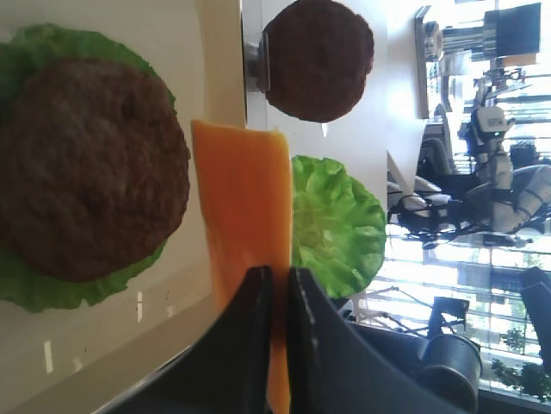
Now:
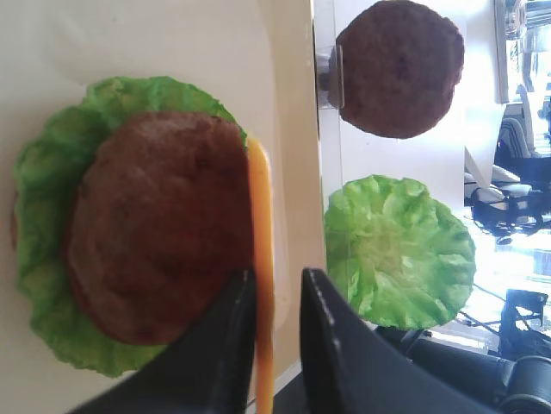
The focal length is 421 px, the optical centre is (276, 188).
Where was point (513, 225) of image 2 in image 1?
[435, 231]
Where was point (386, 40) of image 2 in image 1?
[307, 30]
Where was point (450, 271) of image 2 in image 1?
[365, 241]
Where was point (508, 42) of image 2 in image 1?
[428, 64]
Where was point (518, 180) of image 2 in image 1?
[439, 191]
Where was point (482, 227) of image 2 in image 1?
[408, 233]
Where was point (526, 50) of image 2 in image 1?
[444, 73]
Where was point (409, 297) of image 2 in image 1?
[329, 268]
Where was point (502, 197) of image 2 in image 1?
[425, 205]
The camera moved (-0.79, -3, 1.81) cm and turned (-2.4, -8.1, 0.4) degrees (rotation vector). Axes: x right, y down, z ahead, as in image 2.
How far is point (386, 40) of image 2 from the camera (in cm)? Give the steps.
Match in image 1: (307, 30)
Lens distortion: small
Corrected for the turn = (307, 30) rotated by (2.4, 8.1, -0.4) degrees = (368, 6)
Shift in y = 6 - 40 = -34 px
Pixels from centre = 6 - 188 = -182 px
Depth = (focal length × move down - pixels from centre × move ahead) / shift = (421 × (-3) - (-182) × 1.81) / (-34) = (-1263 - (-329.42)) / (-34) = -933.58 / (-34) = 27.5 cm
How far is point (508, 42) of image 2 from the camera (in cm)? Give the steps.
Match in image 1: (428, 64)
Lens distortion: small
Corrected for the turn = (428, 64) rotated by (2.4, 8.1, -0.4) degrees = (501, 34)
Shift in y = 34 - 42 = -8 px, too small to triangulate
Depth ≈ 114.2 cm
